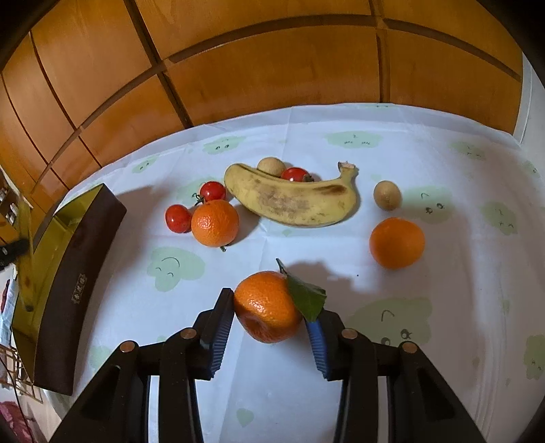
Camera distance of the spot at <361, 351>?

It's 2.5in away.

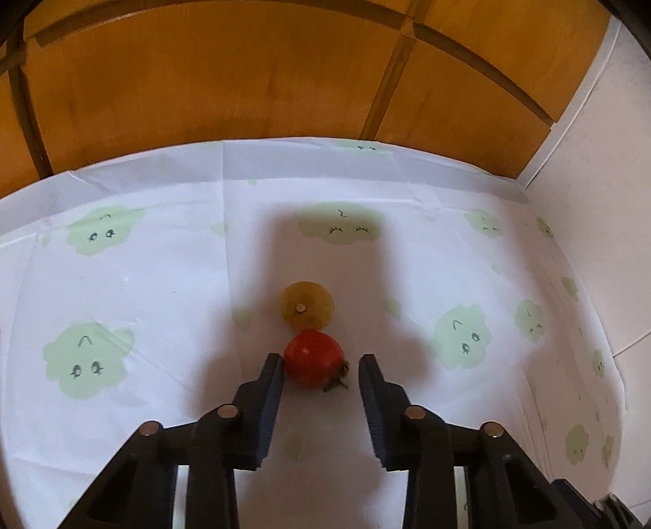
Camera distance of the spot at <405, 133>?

It's 11.8in away.

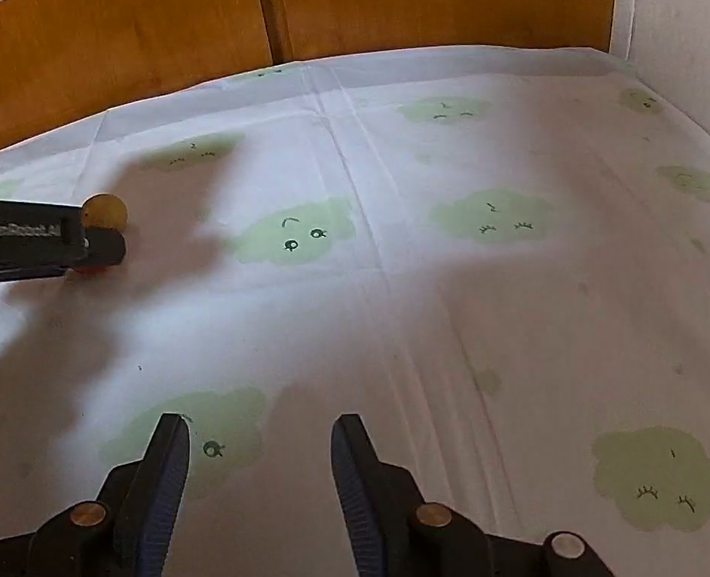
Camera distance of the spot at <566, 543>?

It's 2.9in away.

